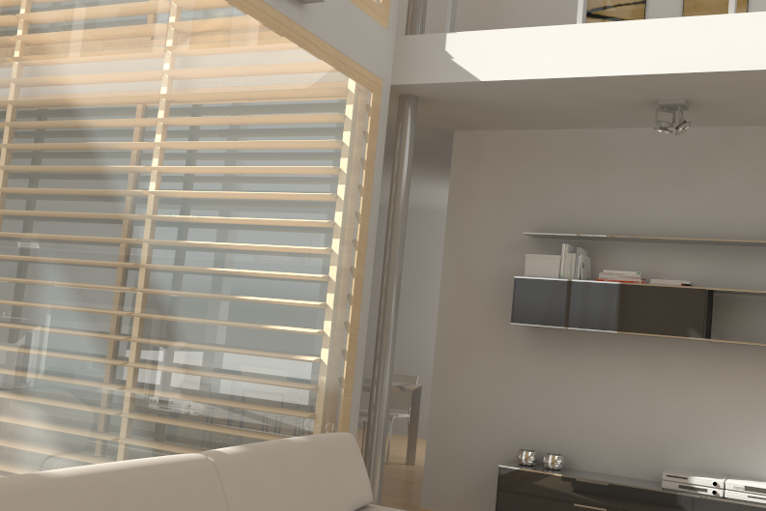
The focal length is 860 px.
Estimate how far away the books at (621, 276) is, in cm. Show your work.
Edges: (598, 275), (645, 278)
Physical span ≈ 29.3 cm
Span in the image = √((645 − 598)² + (278 − 275)²) = 47 px
Distance from the camera = focal length × physical span / span in the image = 860 × 29.3 / 47 = 536.1 cm
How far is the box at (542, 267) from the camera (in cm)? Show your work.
Edges: (524, 265), (560, 266)
Physical span ≈ 23.0 cm
Span in the image = √((560 − 524)² + (266 − 265)²) = 36 px
Distance from the camera = focal length × physical span / span in the image = 860 × 23.0 / 36 = 549.4 cm
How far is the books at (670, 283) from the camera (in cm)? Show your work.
Edges: (649, 281), (691, 284)
Physical span ≈ 25.5 cm
Span in the image = √((691 − 649)² + (284 − 281)²) = 42 px
Distance from the camera = focal length × physical span / span in the image = 860 × 25.5 / 42 = 522.1 cm
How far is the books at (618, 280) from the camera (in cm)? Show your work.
Edges: (597, 279), (645, 281)
Physical span ≈ 30.5 cm
Span in the image = √((645 − 597)² + (281 − 279)²) = 48 px
Distance from the camera = focal length × physical span / span in the image = 860 × 30.5 / 48 = 546.5 cm
